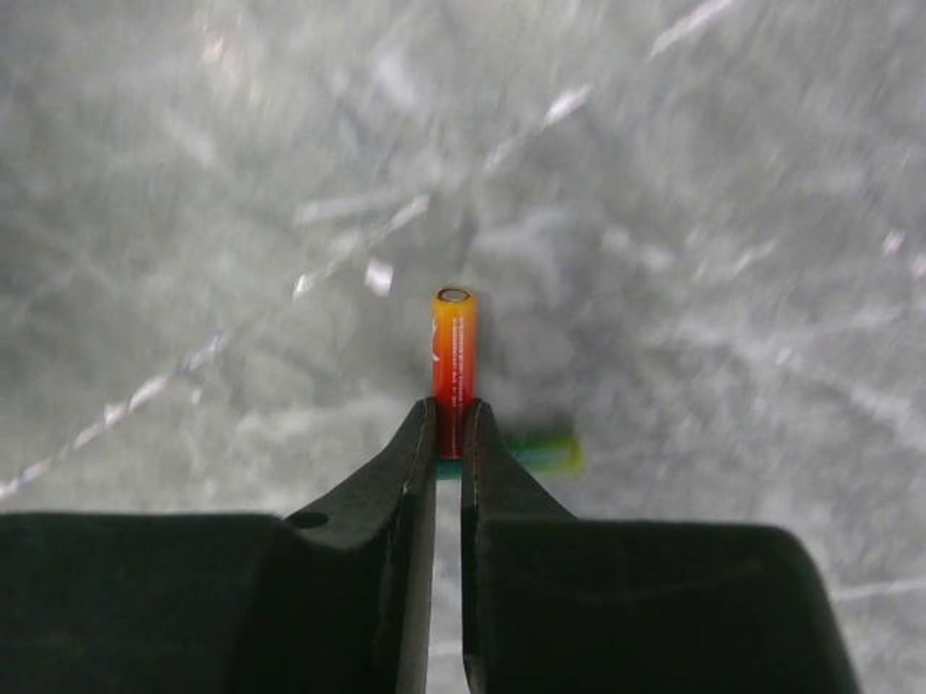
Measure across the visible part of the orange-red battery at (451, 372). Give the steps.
True size ~ 1.0 cm
Endpoints: (433, 372), (475, 372)
Size in the image = 475 - 433 = 42 px
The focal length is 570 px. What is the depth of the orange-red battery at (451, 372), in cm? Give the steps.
Depth = focal length * true size / size in the image = 570 * 1.0 / 42 = 13.6 cm
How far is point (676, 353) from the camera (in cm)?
14.6
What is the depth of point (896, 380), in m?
0.151
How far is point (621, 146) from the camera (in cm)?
12.3
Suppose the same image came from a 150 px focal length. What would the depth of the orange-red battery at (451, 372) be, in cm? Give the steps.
Depth = focal length * true size / size in the image = 150 * 1.0 / 42 = 3.6 cm
